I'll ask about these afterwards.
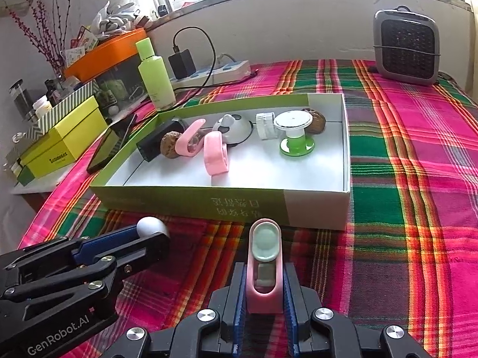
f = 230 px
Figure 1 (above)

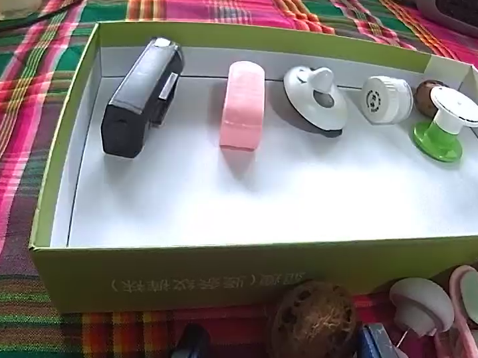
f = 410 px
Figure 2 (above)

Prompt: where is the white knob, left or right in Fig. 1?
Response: left

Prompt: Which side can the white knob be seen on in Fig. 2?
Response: right

